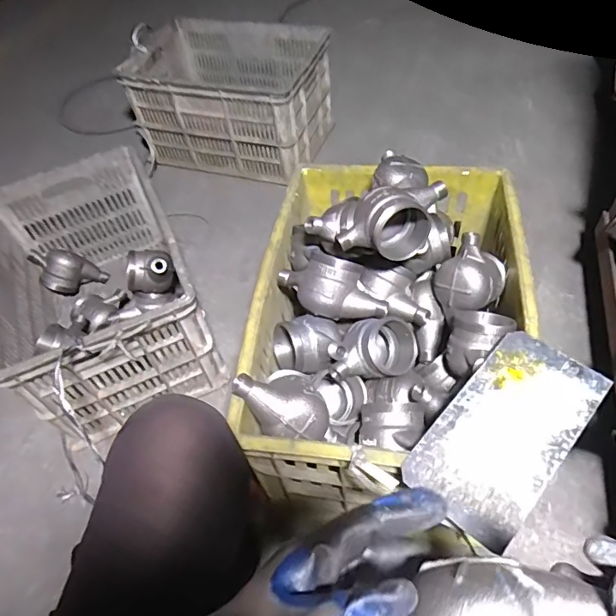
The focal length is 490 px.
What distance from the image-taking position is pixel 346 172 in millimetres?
829

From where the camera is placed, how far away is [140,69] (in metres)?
1.208

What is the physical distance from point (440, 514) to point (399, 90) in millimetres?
1454

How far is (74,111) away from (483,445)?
1.624 meters

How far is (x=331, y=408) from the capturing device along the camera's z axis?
746mm

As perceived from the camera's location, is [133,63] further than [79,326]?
Yes

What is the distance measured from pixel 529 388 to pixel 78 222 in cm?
96.1

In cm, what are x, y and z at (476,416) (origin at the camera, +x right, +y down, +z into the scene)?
(18.4, 11.9, 54.0)

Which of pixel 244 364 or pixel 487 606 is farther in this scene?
pixel 244 364

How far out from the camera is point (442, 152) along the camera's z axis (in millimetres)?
1342

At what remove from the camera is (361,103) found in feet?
4.823

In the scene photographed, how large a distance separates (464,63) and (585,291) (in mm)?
916

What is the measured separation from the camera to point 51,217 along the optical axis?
1043 millimetres

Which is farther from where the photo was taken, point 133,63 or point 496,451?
point 133,63

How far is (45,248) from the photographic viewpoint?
1095 mm

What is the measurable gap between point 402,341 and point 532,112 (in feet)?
3.412

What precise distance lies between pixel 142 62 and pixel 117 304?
64.4 cm

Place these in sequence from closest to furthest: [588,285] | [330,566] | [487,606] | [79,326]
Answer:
[487,606], [330,566], [79,326], [588,285]

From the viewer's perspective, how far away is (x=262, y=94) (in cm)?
112.4

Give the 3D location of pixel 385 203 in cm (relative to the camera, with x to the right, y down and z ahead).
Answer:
(9.8, -13.2, 62.5)

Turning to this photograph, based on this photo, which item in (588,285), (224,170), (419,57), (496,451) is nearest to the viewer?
(496,451)

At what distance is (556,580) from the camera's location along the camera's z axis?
265 mm

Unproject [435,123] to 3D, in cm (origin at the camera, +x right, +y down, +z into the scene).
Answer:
(36.7, -53.2, 142.4)
